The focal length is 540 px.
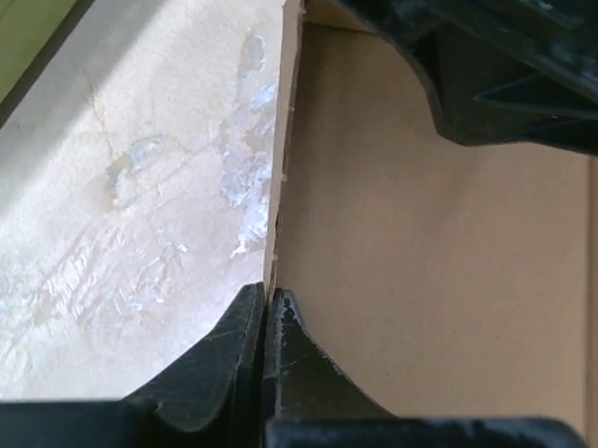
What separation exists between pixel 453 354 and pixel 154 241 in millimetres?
171

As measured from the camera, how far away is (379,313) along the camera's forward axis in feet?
0.563

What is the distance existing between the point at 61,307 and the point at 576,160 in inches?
10.40

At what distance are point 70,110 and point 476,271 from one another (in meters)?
0.236

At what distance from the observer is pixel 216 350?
0.320ft

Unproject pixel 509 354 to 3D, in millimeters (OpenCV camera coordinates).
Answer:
(74, 46, 188)

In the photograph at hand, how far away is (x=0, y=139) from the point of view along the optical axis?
1.005 ft

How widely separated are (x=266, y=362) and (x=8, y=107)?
284mm

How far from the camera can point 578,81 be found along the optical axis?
7.7cm

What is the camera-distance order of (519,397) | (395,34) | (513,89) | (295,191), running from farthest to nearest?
1. (519,397)
2. (295,191)
3. (513,89)
4. (395,34)

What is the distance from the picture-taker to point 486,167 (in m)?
0.189

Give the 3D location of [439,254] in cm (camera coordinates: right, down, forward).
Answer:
(4.7, 1.0, 18.0)

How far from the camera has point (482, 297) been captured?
0.185 metres

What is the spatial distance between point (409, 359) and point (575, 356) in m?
0.071

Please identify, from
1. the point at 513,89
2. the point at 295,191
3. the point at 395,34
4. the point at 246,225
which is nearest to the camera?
the point at 395,34

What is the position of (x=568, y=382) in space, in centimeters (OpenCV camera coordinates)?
(9.9, 5.8, 19.6)

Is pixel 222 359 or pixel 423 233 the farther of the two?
pixel 423 233

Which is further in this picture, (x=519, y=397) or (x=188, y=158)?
(x=188, y=158)

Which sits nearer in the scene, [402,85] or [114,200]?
[402,85]

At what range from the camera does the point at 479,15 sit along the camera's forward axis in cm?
7.0

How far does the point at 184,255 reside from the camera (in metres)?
0.284

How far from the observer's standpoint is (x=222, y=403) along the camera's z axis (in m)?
0.072

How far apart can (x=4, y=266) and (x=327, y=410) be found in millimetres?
317
